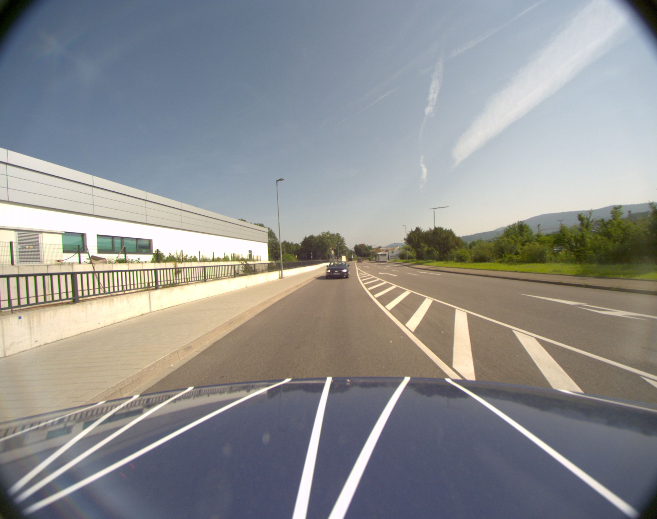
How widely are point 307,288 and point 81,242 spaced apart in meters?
17.6

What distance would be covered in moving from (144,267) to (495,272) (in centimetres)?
2605

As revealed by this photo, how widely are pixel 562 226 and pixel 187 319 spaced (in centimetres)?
2957

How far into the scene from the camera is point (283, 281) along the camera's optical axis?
17.5 m

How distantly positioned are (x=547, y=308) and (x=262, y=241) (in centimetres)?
4409

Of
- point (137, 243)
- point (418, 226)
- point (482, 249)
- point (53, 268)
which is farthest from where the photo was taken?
point (418, 226)

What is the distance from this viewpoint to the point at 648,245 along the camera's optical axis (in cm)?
1450

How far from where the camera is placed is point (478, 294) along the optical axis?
9.53 m

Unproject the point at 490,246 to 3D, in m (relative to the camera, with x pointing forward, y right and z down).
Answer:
(29.79, 20.81, -2.01)

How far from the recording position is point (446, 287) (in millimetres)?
11890

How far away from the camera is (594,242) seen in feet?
51.5

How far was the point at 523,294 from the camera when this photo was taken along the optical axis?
914 cm

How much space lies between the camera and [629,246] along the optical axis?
47.3ft

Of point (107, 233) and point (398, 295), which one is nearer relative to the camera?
point (398, 295)

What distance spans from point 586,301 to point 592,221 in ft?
60.9

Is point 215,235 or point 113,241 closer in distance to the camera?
point 113,241

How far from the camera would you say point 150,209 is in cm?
2198

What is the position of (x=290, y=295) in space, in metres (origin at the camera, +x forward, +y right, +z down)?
(11.14, -1.90, 1.59)

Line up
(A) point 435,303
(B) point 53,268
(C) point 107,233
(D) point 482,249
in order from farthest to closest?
1. (D) point 482,249
2. (C) point 107,233
3. (B) point 53,268
4. (A) point 435,303

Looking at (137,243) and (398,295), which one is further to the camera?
(137,243)

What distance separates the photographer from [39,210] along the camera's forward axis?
1459 cm

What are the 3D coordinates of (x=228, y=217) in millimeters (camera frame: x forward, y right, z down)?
(34463, -15111, -6591)

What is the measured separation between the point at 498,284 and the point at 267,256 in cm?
4175
